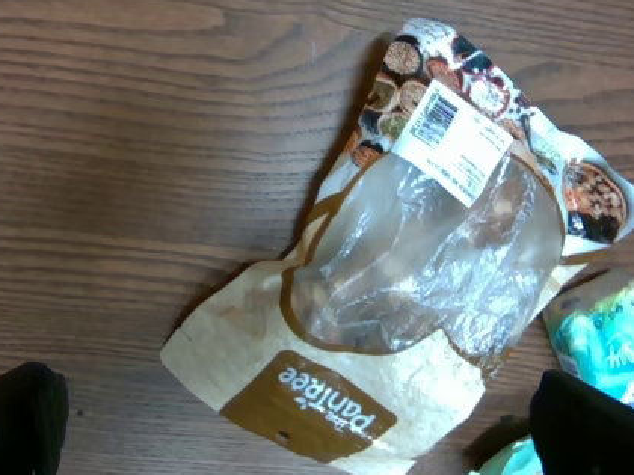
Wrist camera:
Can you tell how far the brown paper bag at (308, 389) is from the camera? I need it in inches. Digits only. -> 9.1
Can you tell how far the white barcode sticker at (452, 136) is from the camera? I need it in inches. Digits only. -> 8.7
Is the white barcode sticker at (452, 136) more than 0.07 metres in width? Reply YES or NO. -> NO
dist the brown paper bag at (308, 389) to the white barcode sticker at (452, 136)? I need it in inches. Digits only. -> 5.3
